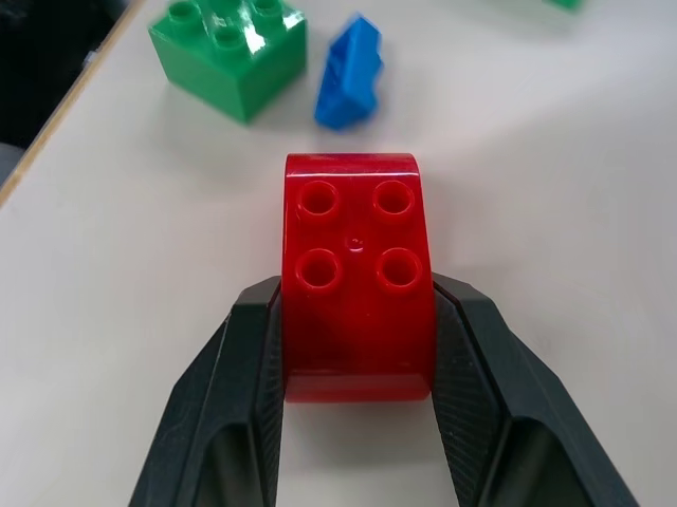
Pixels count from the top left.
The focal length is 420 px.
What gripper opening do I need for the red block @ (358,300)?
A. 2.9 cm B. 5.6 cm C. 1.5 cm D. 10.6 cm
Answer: A. 2.9 cm
